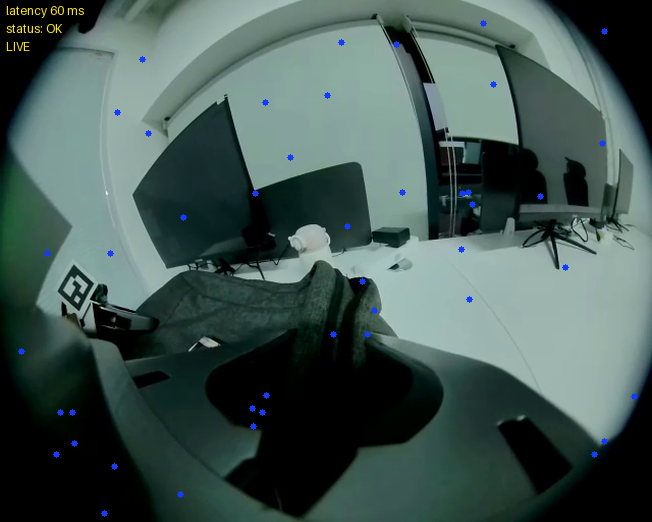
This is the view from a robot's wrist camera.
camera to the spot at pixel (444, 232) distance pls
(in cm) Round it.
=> 57
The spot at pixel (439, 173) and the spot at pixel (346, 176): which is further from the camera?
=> spot at pixel (439, 173)
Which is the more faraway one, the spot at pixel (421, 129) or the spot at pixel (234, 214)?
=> spot at pixel (421, 129)
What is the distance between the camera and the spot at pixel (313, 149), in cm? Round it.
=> 51
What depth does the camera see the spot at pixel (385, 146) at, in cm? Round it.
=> 46
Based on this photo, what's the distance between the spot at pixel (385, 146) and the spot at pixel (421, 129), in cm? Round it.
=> 17
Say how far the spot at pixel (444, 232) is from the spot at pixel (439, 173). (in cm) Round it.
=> 25
